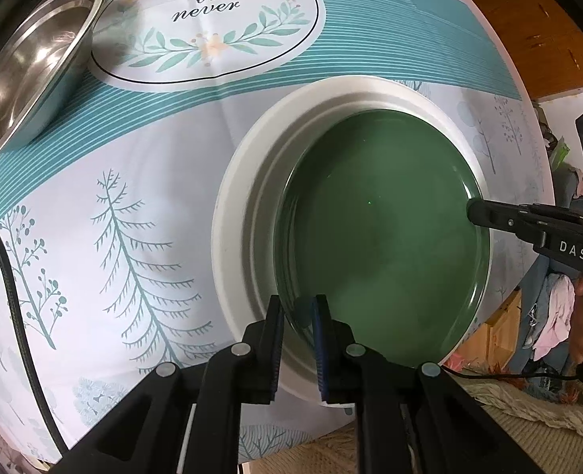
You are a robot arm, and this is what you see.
Operator: Say which is more distant from the camera: point x=436, y=84 or point x=354, y=218.
Robot: point x=436, y=84
Operator: Looking at this photo, what's the depth of point x=273, y=439 (centimeters)? Round it. Write numbers in words.
Robot: fourteen centimetres
Operator: From where this photo was taken, how far away is point x=439, y=236 (centimeters)? Round it. Write numbers in words.
Robot: fifteen centimetres
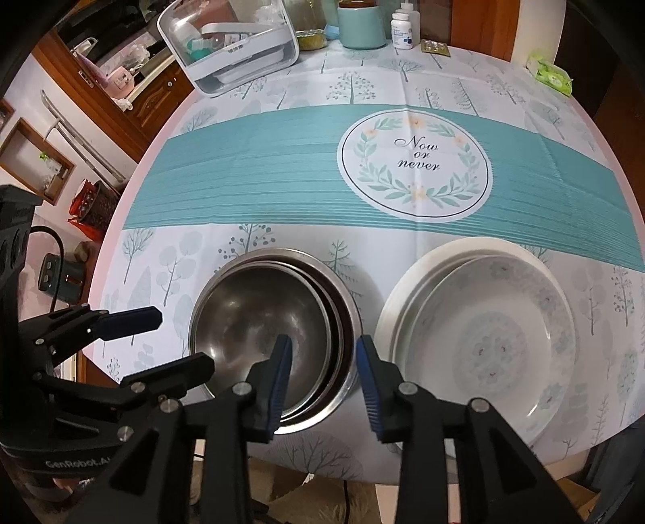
Operator: Say which is more distant from the camera: point x=495, y=199 or point x=200, y=427.
Robot: point x=495, y=199
Operator: Looking at this photo, what's the depth of point x=146, y=334 (centimeters)? Round it. Write numbers in words.
Robot: twenty-six centimetres
Operator: From where this photo was taken, how far away is point x=209, y=83 (centimeters)? Round it. Write numbers in words.
Robot: thirty-eight centimetres
